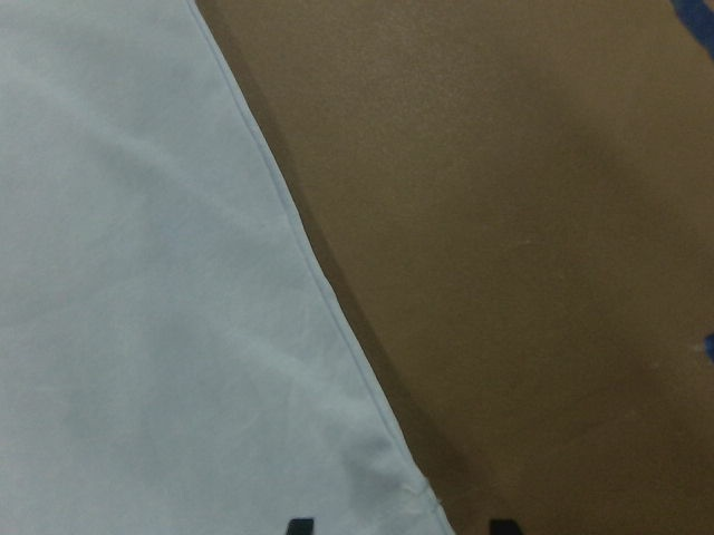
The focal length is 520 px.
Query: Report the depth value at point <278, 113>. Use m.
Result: ~0.204 m
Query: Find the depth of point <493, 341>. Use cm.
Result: ~17.1 cm
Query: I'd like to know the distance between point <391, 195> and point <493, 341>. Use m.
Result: ~0.063 m
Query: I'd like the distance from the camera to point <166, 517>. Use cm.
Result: ~18.0 cm
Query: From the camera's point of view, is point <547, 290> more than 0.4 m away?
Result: No
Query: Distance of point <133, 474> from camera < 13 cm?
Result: No
